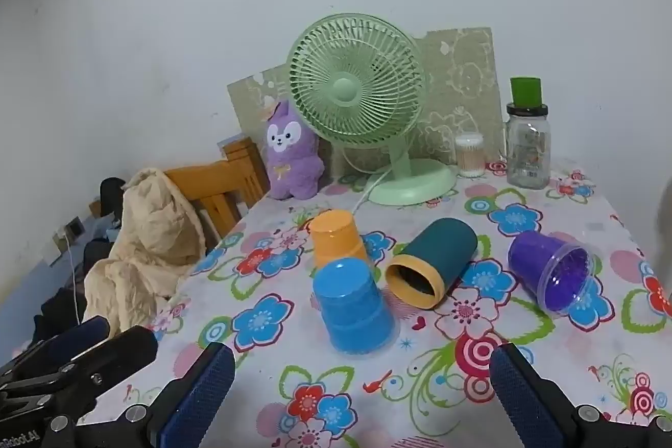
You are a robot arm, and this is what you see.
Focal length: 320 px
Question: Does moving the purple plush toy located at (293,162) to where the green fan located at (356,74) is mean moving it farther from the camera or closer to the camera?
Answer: Closer

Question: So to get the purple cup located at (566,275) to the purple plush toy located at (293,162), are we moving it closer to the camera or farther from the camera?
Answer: Farther

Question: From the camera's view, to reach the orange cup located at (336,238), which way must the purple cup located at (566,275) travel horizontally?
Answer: Left

